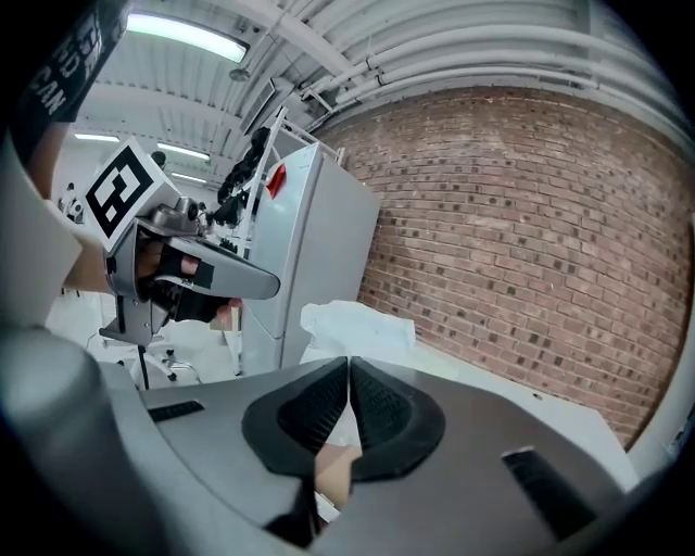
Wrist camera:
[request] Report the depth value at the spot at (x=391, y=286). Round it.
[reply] 100 centimeters.
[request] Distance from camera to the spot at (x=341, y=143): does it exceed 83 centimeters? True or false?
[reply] True.
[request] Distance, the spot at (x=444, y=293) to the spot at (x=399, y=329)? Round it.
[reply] 83 centimeters.
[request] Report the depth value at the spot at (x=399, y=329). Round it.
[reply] 12 centimeters.
